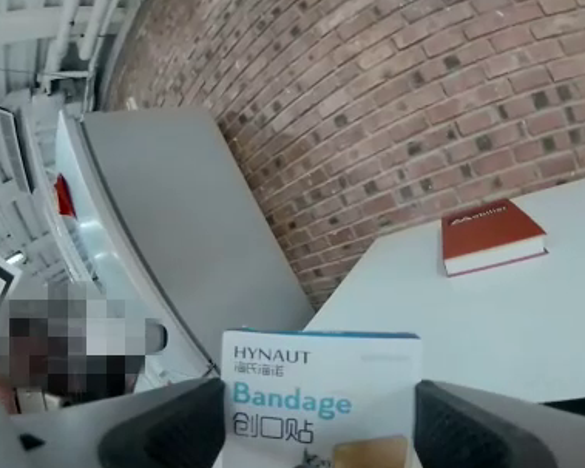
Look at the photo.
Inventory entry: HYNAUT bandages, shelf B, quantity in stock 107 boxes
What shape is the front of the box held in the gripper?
Roughly rectangular
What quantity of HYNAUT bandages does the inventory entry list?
107 boxes
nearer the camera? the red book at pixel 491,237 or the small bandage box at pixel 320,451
the small bandage box
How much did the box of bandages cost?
Can't tell from the photo
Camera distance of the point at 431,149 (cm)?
61.0 cm
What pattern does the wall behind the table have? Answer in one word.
Brick
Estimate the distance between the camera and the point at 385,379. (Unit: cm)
7.0 cm
